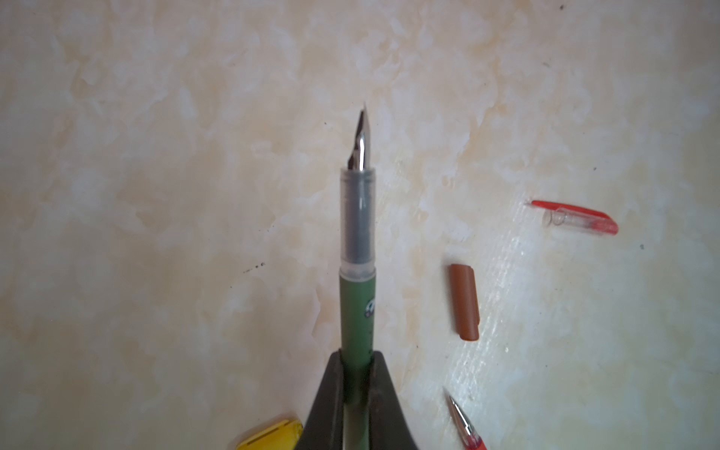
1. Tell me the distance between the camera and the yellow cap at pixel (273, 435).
Approx. 5.7 inches
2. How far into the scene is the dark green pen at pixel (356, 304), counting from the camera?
Approx. 3.1 inches
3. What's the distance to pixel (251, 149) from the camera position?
Approx. 6.8 inches
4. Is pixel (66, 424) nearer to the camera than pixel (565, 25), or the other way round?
Pixel (66, 424)
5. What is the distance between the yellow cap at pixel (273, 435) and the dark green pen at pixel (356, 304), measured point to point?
Approx. 4.8 inches
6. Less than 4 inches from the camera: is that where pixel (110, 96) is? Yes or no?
No
